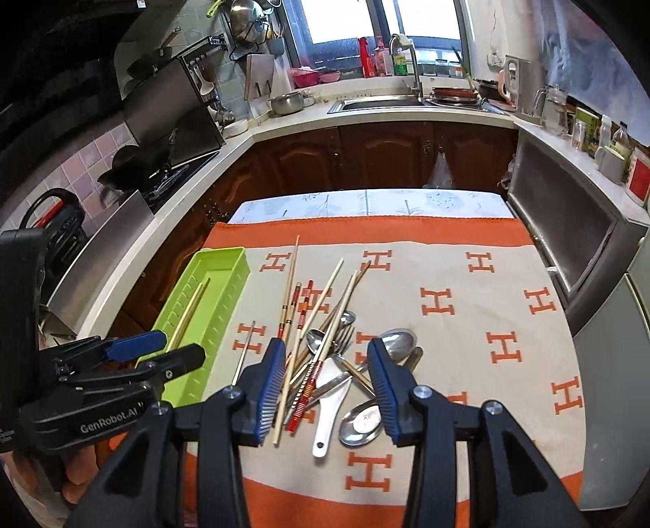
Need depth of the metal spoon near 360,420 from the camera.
around 23.3 cm
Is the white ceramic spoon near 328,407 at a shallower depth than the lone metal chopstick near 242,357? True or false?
true
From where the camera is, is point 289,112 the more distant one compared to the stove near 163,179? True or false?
true
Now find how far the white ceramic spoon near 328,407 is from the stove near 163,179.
around 87.0 cm
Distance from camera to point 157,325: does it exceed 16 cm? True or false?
true
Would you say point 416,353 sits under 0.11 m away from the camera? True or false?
false
